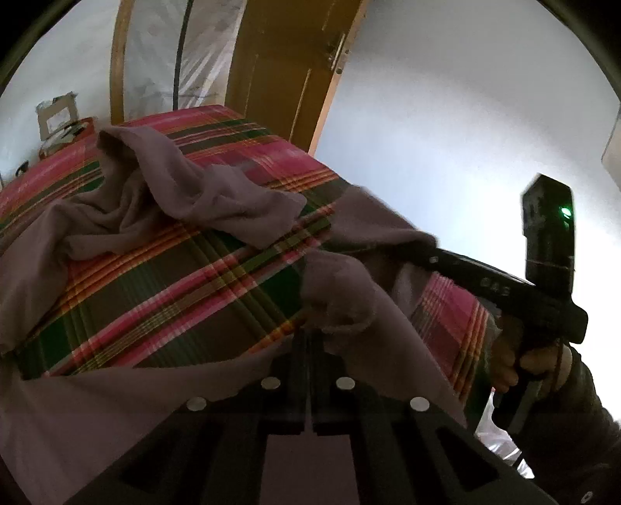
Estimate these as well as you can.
What's the camera depth reading for point (301, 89)?
(A) 38.7 centimetres
(B) 81.7 centimetres
Answer: (B) 81.7 centimetres
How far does point (124, 288) sit from point (136, 350)?
(A) 14.6 centimetres
(B) 9.0 centimetres
(C) 23.7 centimetres
(D) 5.5 centimetres
Answer: (D) 5.5 centimetres
Estimate depth: point (394, 174).
(A) 337.4 centimetres
(B) 619.3 centimetres
(C) 183.8 centimetres
(D) 100.1 centimetres
Answer: (D) 100.1 centimetres
Tell me how far into the scene point (136, 350) sits, measured from the camera.
(A) 5.9 centimetres
(B) 12.9 centimetres
Answer: (B) 12.9 centimetres
In this picture, how far from the camera is point (129, 248)?
(A) 11.2 centimetres
(B) 16.4 centimetres
(C) 7.7 centimetres
Answer: (B) 16.4 centimetres
Quick one: depth of point (188, 287)?
(A) 38.0 centimetres
(B) 17.0 centimetres
(C) 25.4 centimetres
Answer: (B) 17.0 centimetres
distance from camera to point (124, 288)?
(A) 133.2 centimetres
(B) 15.1 centimetres
(C) 64.5 centimetres
(D) 31.2 centimetres
Answer: (B) 15.1 centimetres
